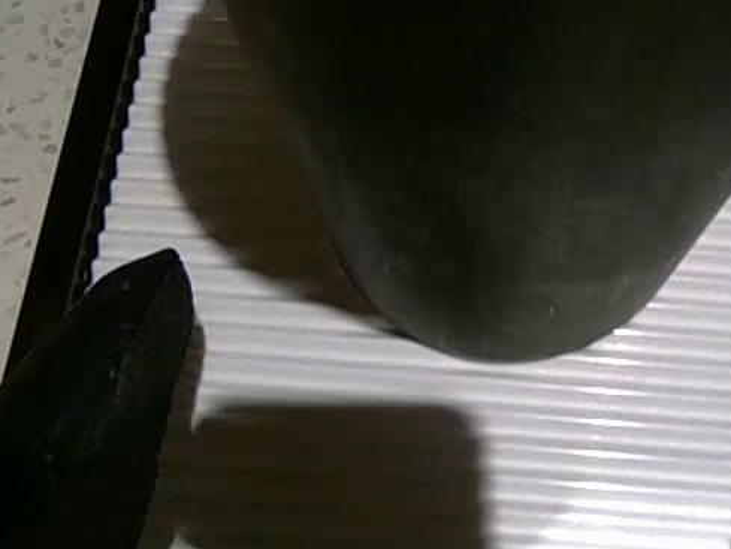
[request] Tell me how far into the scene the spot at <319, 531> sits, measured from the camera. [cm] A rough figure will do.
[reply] 14 cm
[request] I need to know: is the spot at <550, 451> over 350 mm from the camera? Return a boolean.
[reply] false
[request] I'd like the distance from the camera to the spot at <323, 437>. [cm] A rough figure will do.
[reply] 15 cm
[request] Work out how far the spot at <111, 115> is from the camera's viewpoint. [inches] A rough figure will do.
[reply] 7 in
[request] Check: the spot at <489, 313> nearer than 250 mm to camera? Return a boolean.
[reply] true
